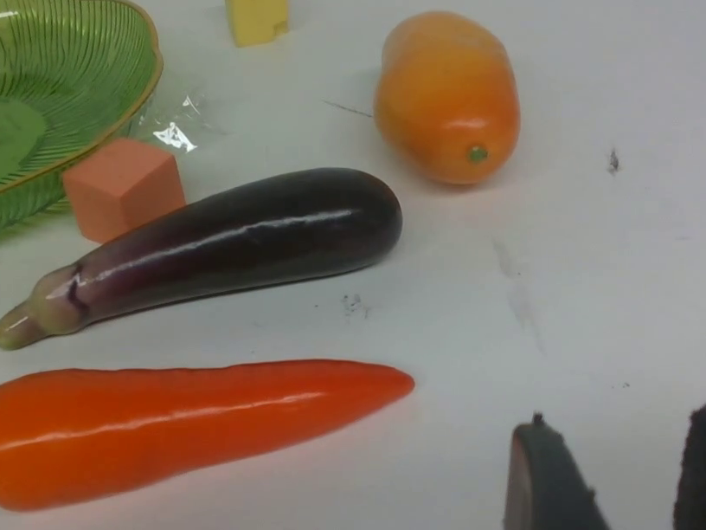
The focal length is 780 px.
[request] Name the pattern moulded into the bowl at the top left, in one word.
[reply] Ribbed
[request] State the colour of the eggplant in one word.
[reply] Purple
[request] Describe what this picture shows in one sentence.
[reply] Several pieces of what look like toy or real produce, including an eggplant and a carrot, lie on a pale surface with small blocks and a glassy dish, with dark gripper fingers at the lower right.
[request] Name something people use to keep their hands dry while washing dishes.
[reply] Rubber gloves
[request] Distance from the carrot at pixel (x=177, y=429) to the spot at (x=637, y=88), in mm? Roughly is fine. Number only.
[reply] 315
[request] Which one is closer up, the spot at (x=384, y=214) or the carrot at pixel (x=177, y=429)?
[reply] carrot at pixel (x=177, y=429)
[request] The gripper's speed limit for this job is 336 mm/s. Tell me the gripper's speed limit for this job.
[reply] The gripper's speed limit is 336 mm/s.
